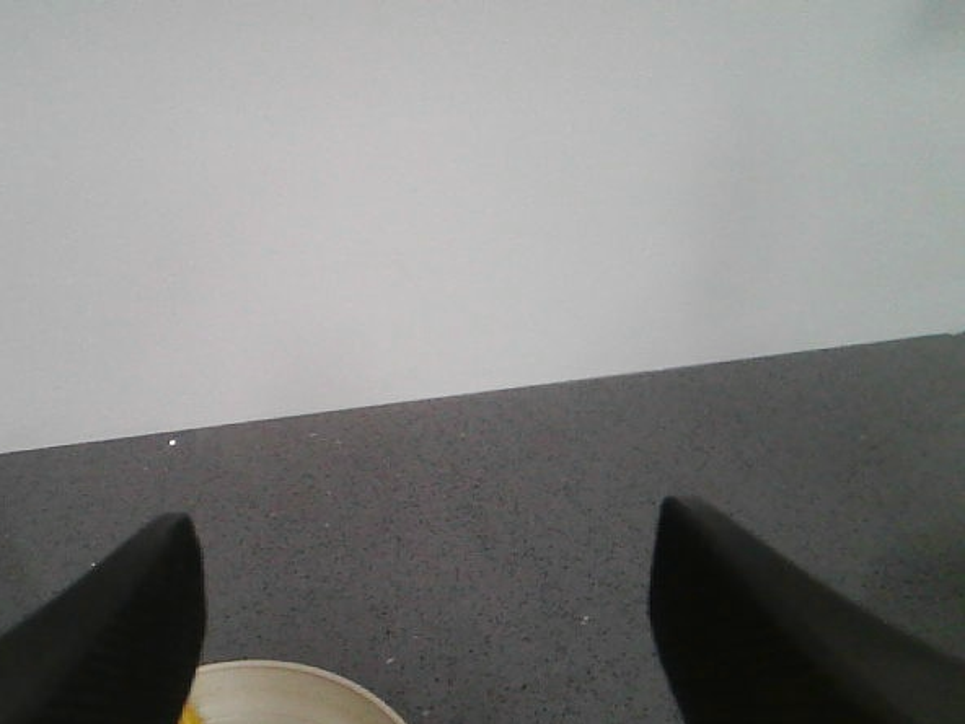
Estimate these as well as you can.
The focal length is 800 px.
L/R offset to the white plate seen at (282, 721) from the tips? [inches] Digits only. Count right as positive.

-2.4

In the camera on the hand, the white plate seen at (282, 721) is how much up or down from the gripper center line? [inches] Digits only. Count up as positive.

-8.5

From the tips of the fingers, how far forward along the approach axis is the white plate seen at (282, 721)? [inches] Digits only.

7.1

